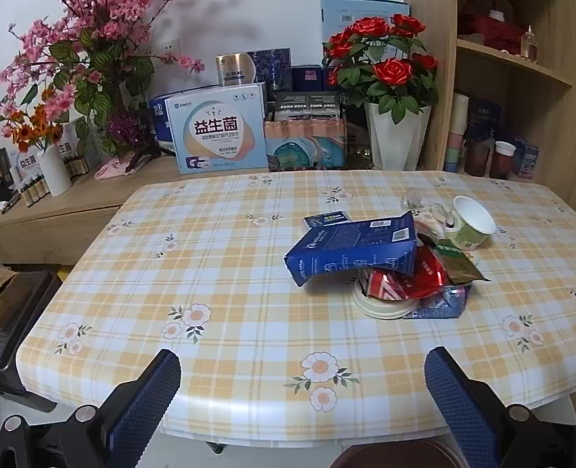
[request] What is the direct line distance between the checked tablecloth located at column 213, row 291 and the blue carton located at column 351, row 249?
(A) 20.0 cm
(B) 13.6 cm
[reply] (A)
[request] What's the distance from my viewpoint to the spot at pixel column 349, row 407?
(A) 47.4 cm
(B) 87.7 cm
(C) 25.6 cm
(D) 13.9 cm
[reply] (C)
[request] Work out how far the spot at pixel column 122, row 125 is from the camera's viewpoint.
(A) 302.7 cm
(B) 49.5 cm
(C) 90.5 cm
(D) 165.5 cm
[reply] (C)
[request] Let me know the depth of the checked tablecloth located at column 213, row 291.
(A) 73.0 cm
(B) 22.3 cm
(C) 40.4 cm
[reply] (C)
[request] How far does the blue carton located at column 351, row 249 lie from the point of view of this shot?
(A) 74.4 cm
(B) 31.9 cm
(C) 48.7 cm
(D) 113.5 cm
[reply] (B)
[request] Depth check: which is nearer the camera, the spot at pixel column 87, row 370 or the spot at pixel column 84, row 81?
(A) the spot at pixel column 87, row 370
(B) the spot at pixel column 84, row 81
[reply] (A)
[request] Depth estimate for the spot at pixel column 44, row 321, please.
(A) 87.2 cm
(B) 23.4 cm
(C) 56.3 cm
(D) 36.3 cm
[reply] (D)
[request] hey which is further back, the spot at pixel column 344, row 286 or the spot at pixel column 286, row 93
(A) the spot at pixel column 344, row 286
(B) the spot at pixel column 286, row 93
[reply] (B)
